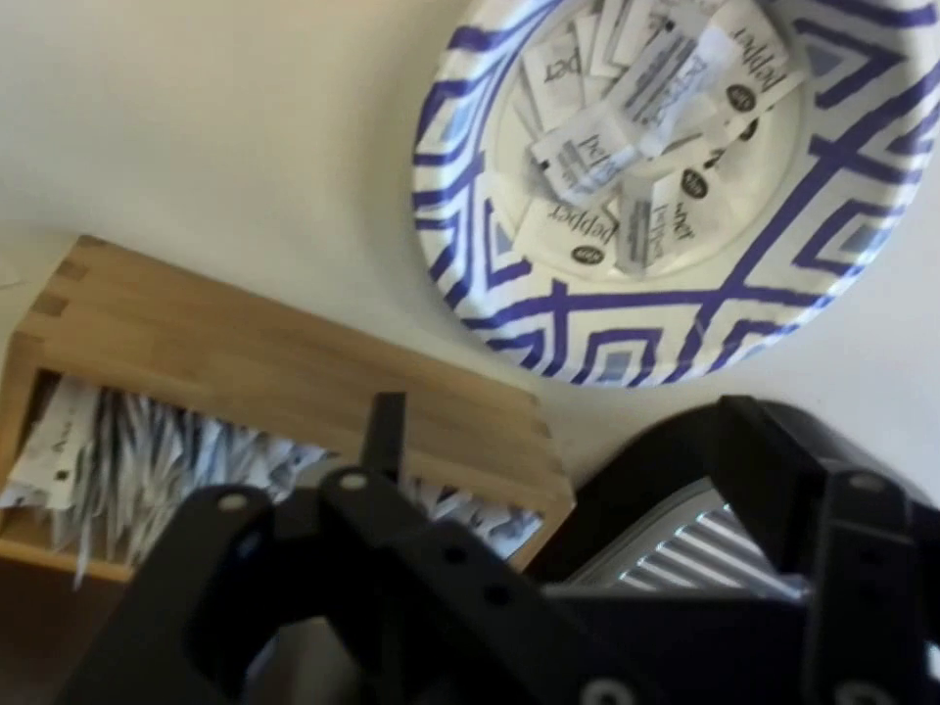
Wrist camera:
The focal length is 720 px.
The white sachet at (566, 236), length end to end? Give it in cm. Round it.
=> about 3 cm
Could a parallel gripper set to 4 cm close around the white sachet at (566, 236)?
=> yes
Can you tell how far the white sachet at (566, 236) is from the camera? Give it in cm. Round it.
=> about 25 cm
